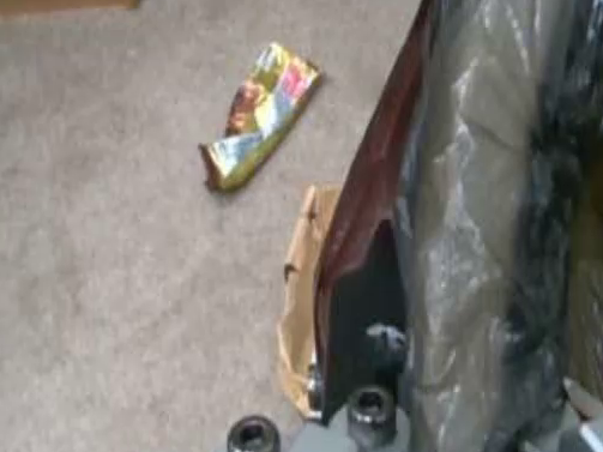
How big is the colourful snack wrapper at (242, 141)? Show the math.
Actual size ≈ 18.5 cm
Edges: (211, 189), (298, 56)
Apparent size = √((298 − 211)² + (189 − 56)²) = 159 px
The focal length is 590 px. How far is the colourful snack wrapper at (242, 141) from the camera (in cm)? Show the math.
Depth = focal length × actual size ÷ apparent size = 590 × 18.5 ÷ 159 = 68.6 cm
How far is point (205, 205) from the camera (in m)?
0.637
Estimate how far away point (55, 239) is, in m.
0.620
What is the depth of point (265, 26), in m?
0.824
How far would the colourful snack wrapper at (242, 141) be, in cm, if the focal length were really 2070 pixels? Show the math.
Depth = focal length × actual size ÷ apparent size = 2070 × 18.5 ÷ 159 = 240.8 cm
